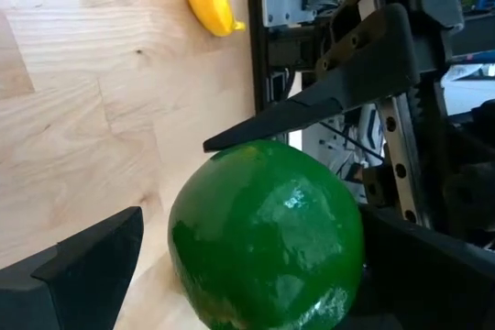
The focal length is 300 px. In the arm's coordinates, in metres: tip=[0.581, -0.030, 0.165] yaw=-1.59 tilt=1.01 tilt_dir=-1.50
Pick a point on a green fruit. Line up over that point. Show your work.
Green fruit: pixel (267, 241)
Spot straight below the gripper: (29, 162)
Error right in the picture ≈ -0.023 m (measured parallel to the ground, though from here the point appears right of the landing spot)
Error up in the picture ≈ 0.009 m (measured parallel to the ground, though from here the point appears below the landing spot)
Picture right, in the arm's axes = (cos(yaw), sin(yaw)) = (cos(-1.59), sin(-1.59)) = (-0.019, -1.000)
Picture up, in the arm's axes = (-sin(yaw), cos(yaw)) = (1.000, -0.019)
Move = error right × picture right + error up × picture up = -0.023 × (-0.019, -1.000) + 0.009 × (1.000, -0.019) = (0.009, 0.023) m
Target = tip + move = (0.581, -0.030) + (0.009, 0.023) = (0.590, -0.007) m
Distance to move = √(0.009² + 0.023²) = 0.025 m
Lined up to begin with (within 0.02 m)? 0.025 ≥ 0.02, so no
